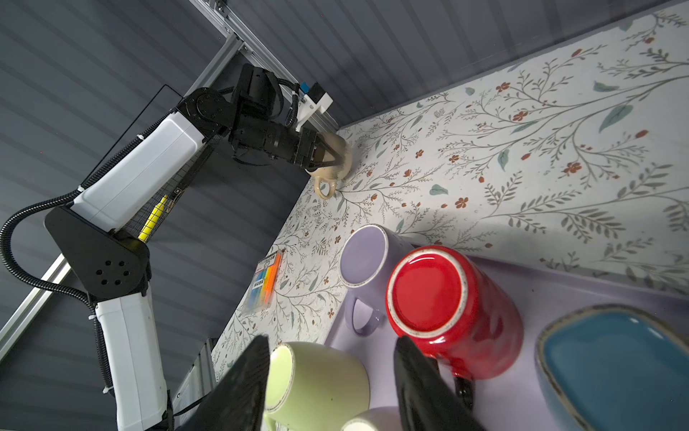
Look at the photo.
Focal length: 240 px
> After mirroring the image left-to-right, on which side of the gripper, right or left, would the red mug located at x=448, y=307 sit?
left
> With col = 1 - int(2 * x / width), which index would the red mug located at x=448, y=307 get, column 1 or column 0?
column 0
